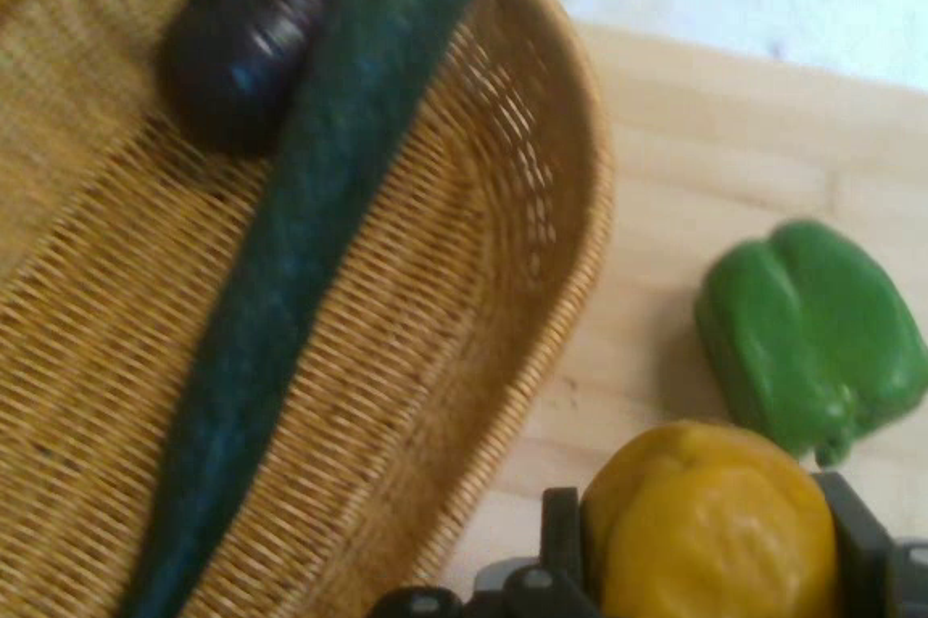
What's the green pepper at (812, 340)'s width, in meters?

Around 0.069 meters across.

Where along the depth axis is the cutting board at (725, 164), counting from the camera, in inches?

Estimated at 15.8 inches.

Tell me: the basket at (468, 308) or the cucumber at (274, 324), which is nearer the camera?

Looks like the cucumber.

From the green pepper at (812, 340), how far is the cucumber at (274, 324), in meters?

Just about 0.177 meters.

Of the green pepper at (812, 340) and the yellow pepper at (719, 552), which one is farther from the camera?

Looks like the green pepper.

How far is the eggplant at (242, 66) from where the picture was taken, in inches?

Estimated at 14.4 inches.

